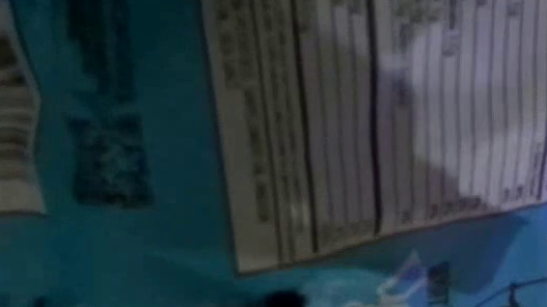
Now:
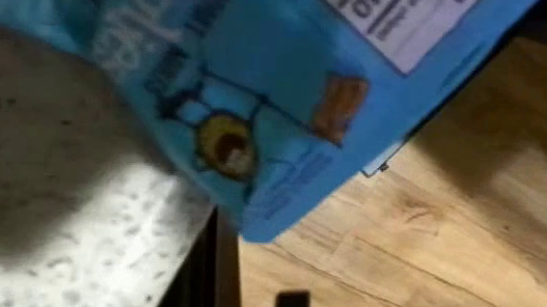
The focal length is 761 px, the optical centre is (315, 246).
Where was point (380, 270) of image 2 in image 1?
hidden
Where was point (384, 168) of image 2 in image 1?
hidden
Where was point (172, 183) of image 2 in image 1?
out of view
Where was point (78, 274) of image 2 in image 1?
out of view
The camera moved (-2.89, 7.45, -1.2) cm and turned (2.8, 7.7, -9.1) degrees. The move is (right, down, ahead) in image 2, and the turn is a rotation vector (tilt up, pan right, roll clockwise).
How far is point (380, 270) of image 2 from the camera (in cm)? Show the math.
Same point in image 1: hidden, so can't triangulate
Estimated depth ≈ 121.5 cm
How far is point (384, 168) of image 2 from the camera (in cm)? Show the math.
Same point in image 1: hidden, so can't triangulate
Estimated depth ≈ 115.0 cm
